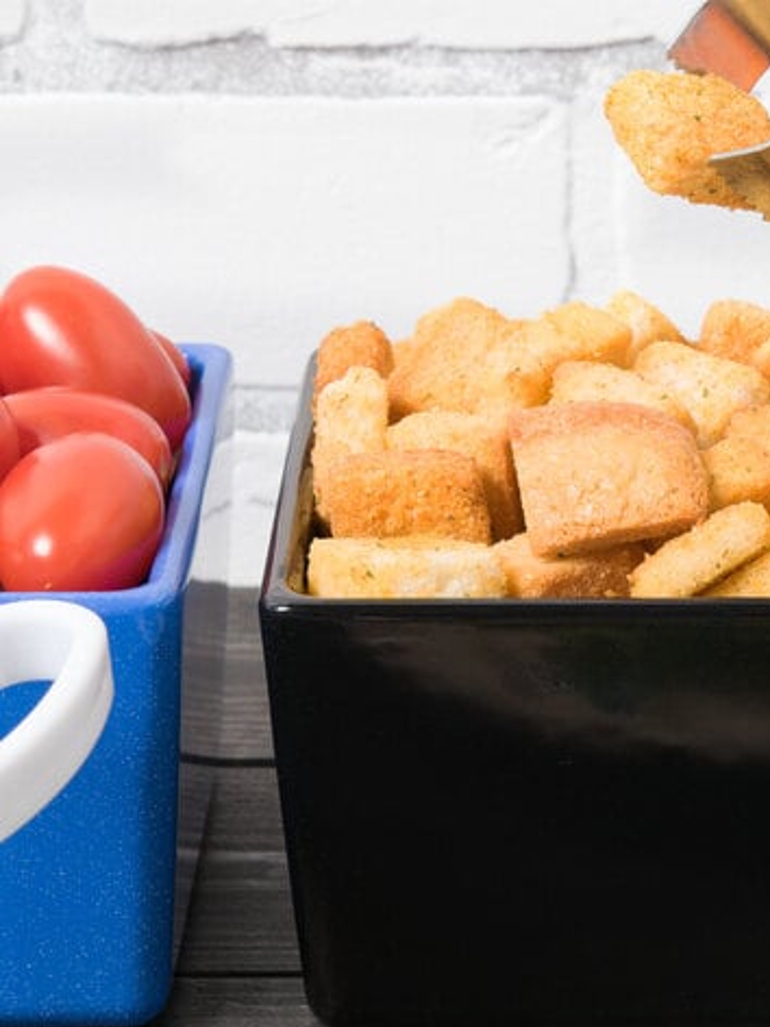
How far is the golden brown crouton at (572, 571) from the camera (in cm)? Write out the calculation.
Opposite edges: (496, 548), (639, 564)
Actual size ≈ 2.6 cm
Size in pixels = sqrt((639 - 496)^2 + (564 - 548)^2) = 144 px
Focal length ≈ 4910 px
Distance = focal length * actual size / size in pixels = 4910 * 2.6 / 144 = 88.7 cm
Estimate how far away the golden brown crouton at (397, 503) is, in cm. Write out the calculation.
Opposite edges: (323, 491), (487, 498)
Actual size ≈ 3.0 cm
Size in pixels = sqrt((487 - 323)^2 + (498 - 491)^2) = 164 px
Distance = focal length * actual size / size in pixels = 4910 * 3.0 / 164 = 89.8 cm
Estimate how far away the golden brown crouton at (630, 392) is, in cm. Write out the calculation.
Opposite edges: (549, 395), (693, 420)
Actual size ≈ 2.8 cm
Size in pixels = sqrt((693 - 549)^2 + (420 - 395)^2) = 146 px
Distance = focal length * actual size / size in pixels = 4910 * 2.8 / 146 = 94.2 cm
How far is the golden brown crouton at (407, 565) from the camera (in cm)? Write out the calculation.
Opposite edges: (306, 569), (503, 569)
Actual size ≈ 3.6 cm
Size in pixels = 503 - 306 = 197 px
Distance = focal length * actual size / size in pixels = 4910 * 3.6 / 197 = 89.7 cm
